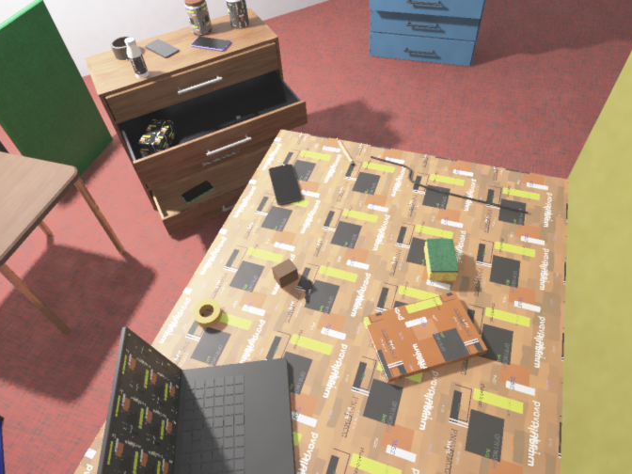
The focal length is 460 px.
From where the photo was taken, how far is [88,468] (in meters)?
0.819

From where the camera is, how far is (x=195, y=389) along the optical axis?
2.910 ft

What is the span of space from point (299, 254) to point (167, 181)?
1105mm

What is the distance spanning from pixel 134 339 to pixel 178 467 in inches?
9.37

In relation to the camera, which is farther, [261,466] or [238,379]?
[238,379]

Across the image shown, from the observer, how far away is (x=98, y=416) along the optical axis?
150.2 centimetres

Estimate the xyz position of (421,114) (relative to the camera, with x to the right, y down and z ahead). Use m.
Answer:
(0.539, -0.626, 2.381)

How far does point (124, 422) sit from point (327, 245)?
575 millimetres

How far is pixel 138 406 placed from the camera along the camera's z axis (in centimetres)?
74.4

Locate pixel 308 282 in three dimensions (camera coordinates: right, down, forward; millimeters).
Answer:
(-16, 101, 1036)

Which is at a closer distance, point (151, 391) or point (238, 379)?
point (151, 391)

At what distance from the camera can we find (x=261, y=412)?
85.3cm

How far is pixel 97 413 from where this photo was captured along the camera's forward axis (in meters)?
1.508

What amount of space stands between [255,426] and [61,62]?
1876 millimetres

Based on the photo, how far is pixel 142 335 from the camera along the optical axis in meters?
1.678

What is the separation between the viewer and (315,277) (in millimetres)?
1047

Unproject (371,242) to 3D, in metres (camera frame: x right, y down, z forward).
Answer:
(0.130, 0.012, 1.101)

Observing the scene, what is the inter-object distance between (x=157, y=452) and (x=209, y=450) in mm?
93

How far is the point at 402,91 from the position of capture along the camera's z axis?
2512 mm

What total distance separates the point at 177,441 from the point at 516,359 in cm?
65.2
